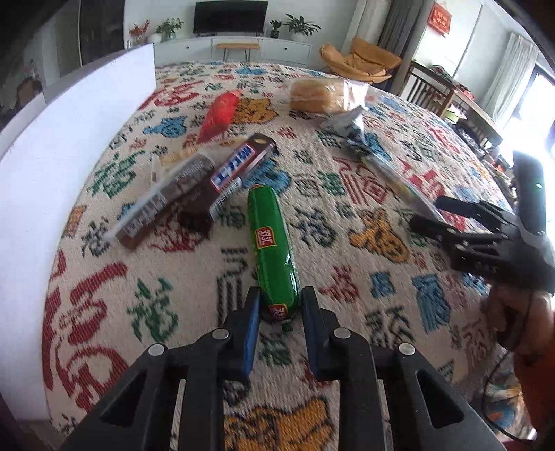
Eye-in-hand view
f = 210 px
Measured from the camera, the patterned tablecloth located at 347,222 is 171 mm away.
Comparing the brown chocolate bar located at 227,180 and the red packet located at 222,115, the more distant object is the red packet.
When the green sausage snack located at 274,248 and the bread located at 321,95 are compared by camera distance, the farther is the bread.
